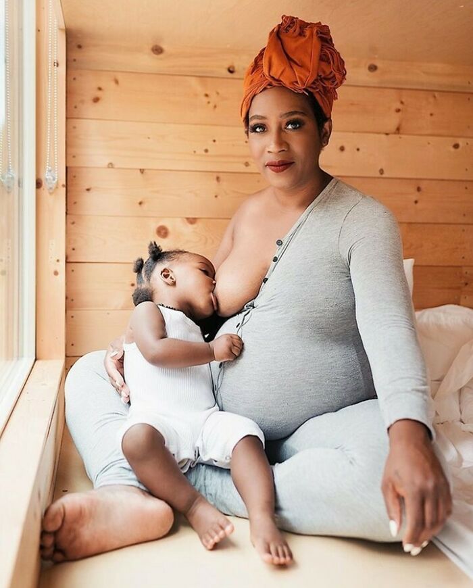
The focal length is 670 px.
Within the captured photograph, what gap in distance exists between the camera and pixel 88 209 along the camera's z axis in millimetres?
2119

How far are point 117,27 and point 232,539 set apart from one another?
1.51 metres

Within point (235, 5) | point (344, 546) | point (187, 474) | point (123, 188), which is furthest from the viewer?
point (123, 188)

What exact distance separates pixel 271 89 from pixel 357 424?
72 cm

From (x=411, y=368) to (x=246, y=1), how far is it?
1175 mm

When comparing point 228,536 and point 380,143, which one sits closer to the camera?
point 228,536

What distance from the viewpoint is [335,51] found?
143 centimetres

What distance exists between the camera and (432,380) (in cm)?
188

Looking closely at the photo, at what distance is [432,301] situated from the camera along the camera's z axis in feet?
7.69

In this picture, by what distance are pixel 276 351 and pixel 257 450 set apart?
0.70 ft

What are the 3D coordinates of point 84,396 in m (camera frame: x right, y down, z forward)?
(-0.35, 0.24, 1.54)

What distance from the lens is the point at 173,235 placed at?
85.4 inches

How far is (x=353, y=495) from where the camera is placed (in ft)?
3.67

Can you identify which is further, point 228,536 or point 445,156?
point 445,156

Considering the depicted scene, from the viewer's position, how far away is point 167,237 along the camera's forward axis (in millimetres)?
2164

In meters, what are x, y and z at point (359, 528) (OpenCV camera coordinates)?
(0.21, 0.39, 1.12)

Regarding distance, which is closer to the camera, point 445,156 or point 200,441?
point 200,441

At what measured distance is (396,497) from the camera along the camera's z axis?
3.03ft

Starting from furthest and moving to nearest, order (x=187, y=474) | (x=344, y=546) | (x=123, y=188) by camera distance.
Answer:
(x=123, y=188)
(x=187, y=474)
(x=344, y=546)

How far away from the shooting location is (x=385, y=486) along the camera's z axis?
3.09 feet

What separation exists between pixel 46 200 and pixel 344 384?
113 cm

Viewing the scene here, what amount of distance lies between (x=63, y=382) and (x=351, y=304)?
105cm

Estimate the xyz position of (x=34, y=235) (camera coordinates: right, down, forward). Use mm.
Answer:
(-593, -171, 1968)
